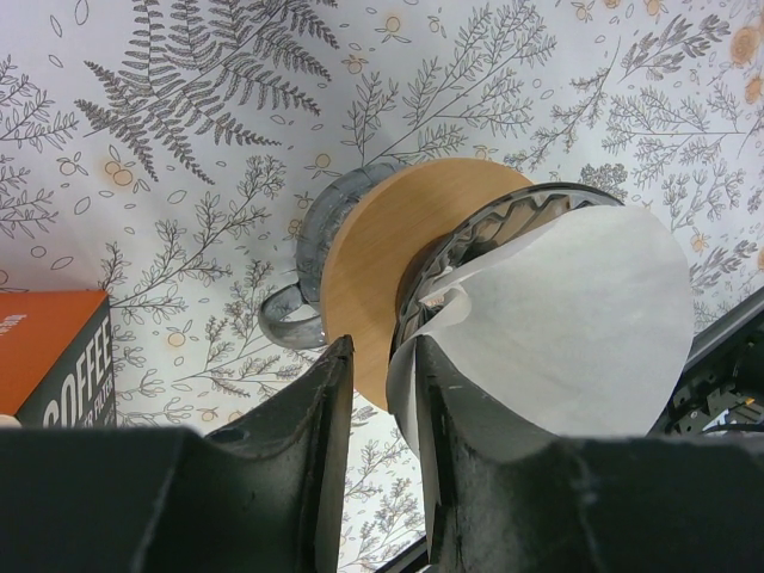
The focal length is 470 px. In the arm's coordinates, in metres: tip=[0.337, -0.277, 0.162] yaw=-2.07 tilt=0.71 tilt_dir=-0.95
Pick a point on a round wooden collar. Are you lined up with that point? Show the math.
Round wooden collar: at (418, 205)
Spot straight below the gripper: (344, 311)
Offset right in the image ≈ 0.032 m
Offset up in the image ≈ 0.041 m
Image right, in the arm's axes = (cos(yaw), sin(yaw)) = (cos(-2.07), sin(-2.07)) = (-0.479, -0.878)
Image up, in the arm's axes = (-sin(yaw), cos(yaw)) = (0.878, -0.479)
Move = offset right · image right + offset up · image up = 0.032 · (-0.479, -0.878) + 0.041 · (0.878, -0.479) = (0.021, -0.048) m
New position = tip + move = (0.337, -0.277) + (0.021, -0.048) = (0.358, -0.325) m
Length of the move = √(0.021² + (-0.048)²) = 0.052 m
Lined up (within 0.02 m)? 0.052 ≥ 0.02, so no
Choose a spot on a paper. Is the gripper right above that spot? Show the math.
Paper: at (568, 325)
Spot straight below the gripper: (344, 311)
Offset right in the image ≈ 0.064 m
Offset up in the image ≈ 0.003 m
Image right, in the arm's axes = (cos(yaw), sin(yaw)) = (cos(-2.07), sin(-2.07)) = (-0.479, -0.878)
Image up, in the arm's axes = (-sin(yaw), cos(yaw)) = (0.878, -0.479)
Move = offset right · image right + offset up · image up = 0.064 · (-0.479, -0.878) + 0.003 · (0.878, -0.479) = (-0.028, -0.058) m
New position = tip + move = (0.337, -0.277) + (-0.028, -0.058) = (0.309, -0.335) m
Length of the move = √((-0.028)² + (-0.058)²) = 0.064 m
Lined up (within 0.02 m)? 0.064 ≥ 0.02, so no
